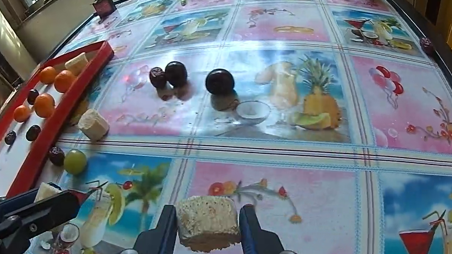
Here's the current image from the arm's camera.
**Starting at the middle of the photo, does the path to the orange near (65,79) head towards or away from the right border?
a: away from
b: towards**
a

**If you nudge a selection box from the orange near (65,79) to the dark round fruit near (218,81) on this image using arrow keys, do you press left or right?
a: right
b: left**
a

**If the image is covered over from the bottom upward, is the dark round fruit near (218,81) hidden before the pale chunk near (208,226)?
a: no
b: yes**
a

